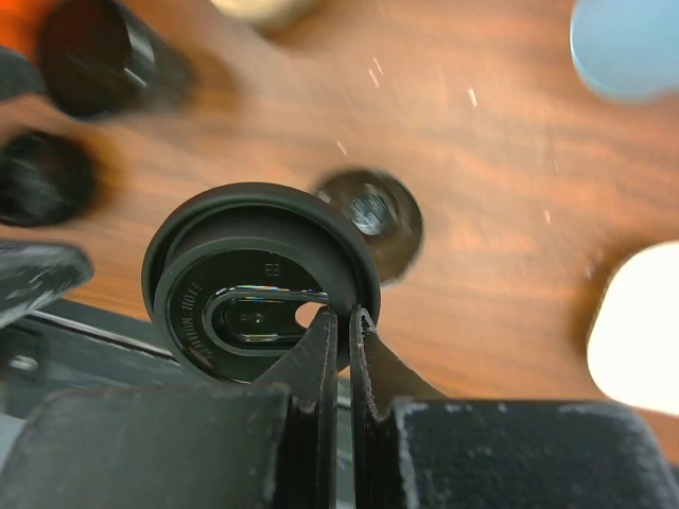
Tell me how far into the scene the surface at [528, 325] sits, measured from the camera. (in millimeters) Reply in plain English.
The camera sees the surface at [528, 325] at a depth of 391 millimeters.
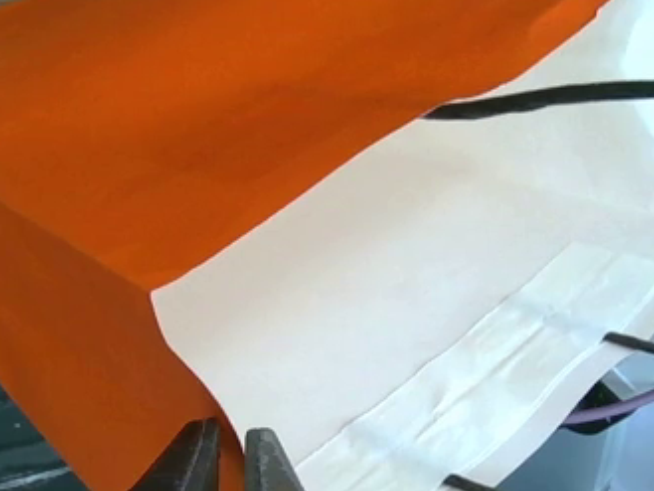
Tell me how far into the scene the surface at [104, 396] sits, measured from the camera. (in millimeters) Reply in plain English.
The camera sees the surface at [104, 396] at a depth of 175 millimeters.
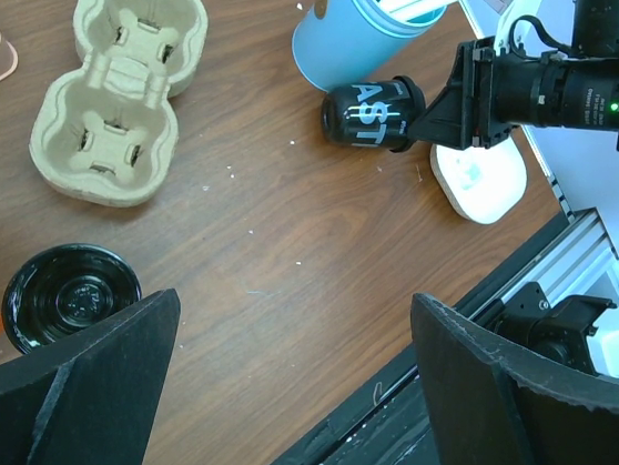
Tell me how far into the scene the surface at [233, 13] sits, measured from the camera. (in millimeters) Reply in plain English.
The camera sees the surface at [233, 13] at a depth of 497 millimeters.
